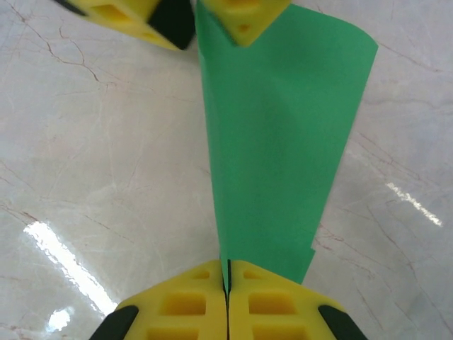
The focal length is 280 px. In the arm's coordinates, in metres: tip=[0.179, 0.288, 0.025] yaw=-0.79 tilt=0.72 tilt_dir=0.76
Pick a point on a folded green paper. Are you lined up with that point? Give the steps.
Folded green paper: at (276, 142)
Going straight down, the gripper lands at: (226, 271)
Gap right in the picture ≈ 0.022 m
Gap up in the picture ≈ 0.054 m
Picture right, in the arm's axes = (cos(yaw), sin(yaw)) = (cos(-0.79), sin(-0.79)) = (0.704, -0.710)
Picture up, in the arm's axes = (-sin(yaw), cos(yaw)) = (0.710, 0.704)
Move = gap right × picture right + gap up × picture up = 0.022 × (0.704, -0.710) + 0.054 × (0.710, 0.704) = (0.054, 0.022) m
New position = tip + move = (0.179, 0.288) + (0.054, 0.022) = (0.233, 0.310) m
Length of the move = √(0.054² + 0.022²) = 0.058 m
Lined up (within 0.02 m)? 0.058 ≥ 0.02, so no
